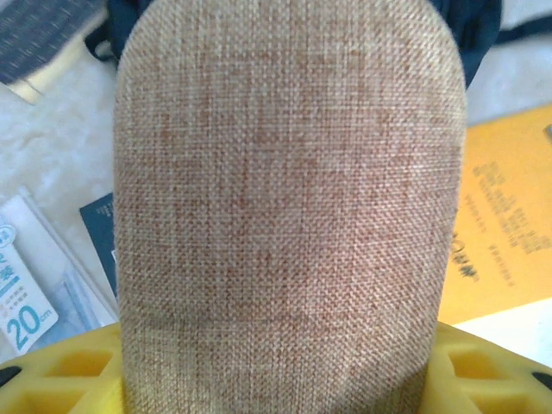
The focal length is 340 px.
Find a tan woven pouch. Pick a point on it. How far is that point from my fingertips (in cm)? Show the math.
Where the fingertips would meet: at (273, 333), depth ≈ 9.4 cm
Tan woven pouch: at (290, 131), depth ≈ 5.3 cm
Forward = object depth - fingertip depth = 5.3 - 9.4 = -4.1 cm
Right of the fingertips ≈ 0.2 cm
Down from the fingertips ≈ -4.6 cm
Distance = √(forward² + right² + down²) = √((-4.1)² + 0.2² + (-4.6)²) = 6.2 cm
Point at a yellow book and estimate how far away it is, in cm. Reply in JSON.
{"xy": [498, 271], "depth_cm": 24.1}
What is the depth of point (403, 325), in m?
0.061
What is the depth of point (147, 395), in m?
0.061
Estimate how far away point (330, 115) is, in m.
0.052
